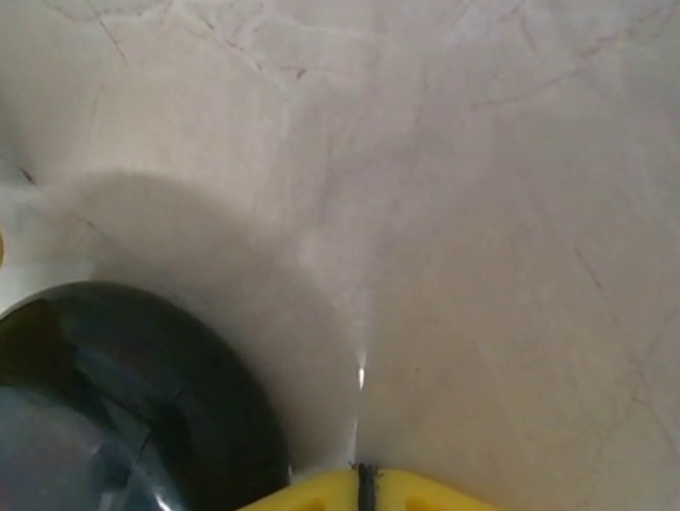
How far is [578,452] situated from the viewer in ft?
0.254

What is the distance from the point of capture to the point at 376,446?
9.0 centimetres

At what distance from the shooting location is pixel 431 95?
0.068 m

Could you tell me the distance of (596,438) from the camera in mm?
76

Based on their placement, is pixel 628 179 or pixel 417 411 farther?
pixel 417 411

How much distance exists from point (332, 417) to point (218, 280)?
0.023 meters

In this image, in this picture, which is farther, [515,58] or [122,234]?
[122,234]

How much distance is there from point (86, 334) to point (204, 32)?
40mm

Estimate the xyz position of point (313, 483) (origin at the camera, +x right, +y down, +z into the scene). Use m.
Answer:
(-0.003, 0.028, 0.084)

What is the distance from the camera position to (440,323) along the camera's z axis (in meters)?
0.078

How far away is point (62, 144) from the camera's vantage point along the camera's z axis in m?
0.093

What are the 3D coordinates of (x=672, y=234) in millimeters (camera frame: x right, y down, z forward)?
(31, -2, 64)

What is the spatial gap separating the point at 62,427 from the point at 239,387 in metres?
0.023

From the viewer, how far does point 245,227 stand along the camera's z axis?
0.278 feet

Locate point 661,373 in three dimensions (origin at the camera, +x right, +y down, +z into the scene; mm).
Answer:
(33, 12, 69)

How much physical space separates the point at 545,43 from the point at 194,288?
0.179 ft

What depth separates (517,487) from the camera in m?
0.083

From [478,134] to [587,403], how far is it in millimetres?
32

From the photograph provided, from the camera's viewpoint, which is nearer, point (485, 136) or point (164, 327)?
point (485, 136)

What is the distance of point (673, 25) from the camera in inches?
2.23

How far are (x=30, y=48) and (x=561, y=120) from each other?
0.218ft
